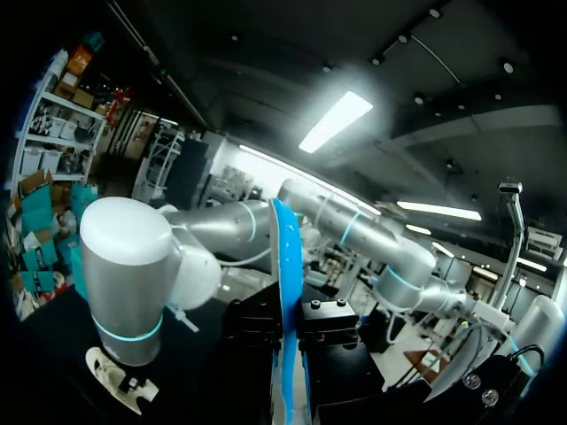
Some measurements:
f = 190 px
Q: What distance is pixel (367, 113) from the camera at? In m, please. Digits only.
A: 2.34
Q: Identify the one closer to the camera: pixel (233, 149) or pixel (405, 122).
A: pixel (405, 122)
Q: What's the length of the vector from pixel (161, 81) to pixel (405, 122)? In m, please. Digits only.
A: 4.50
Q: quick q: pixel (161, 81) farther from cam than pixel (429, 222)? (yes/no)
A: no
Q: Estimate the distance that separates pixel (367, 113) and pixel (429, 222). In m, please. Digits only.
A: 4.12
